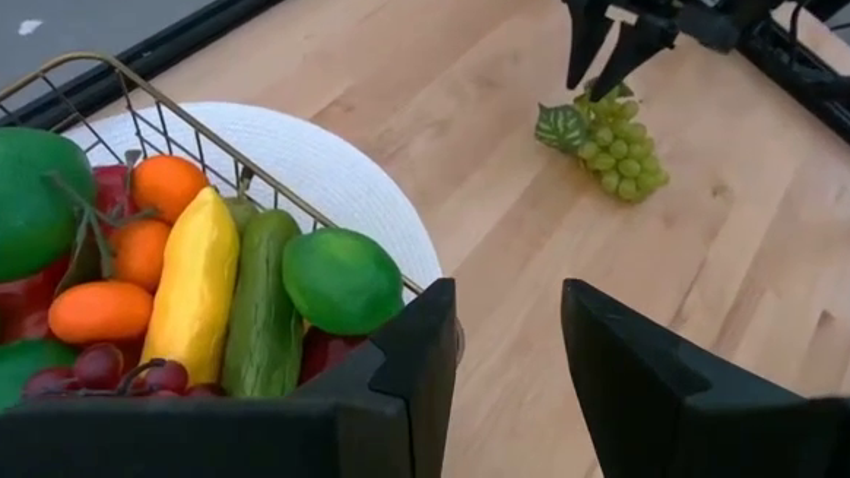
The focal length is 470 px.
**Question:** Camera's-eye view: which sideways move, right or left, would carry the gripper clear of the banana at pixel (190, 296)?
**Answer:** right

**Question:** If a marble started at the banana at pixel (190, 296) and rolled straight toward the right edge of the photo, would it cross the photo's centre line?
**Answer:** yes

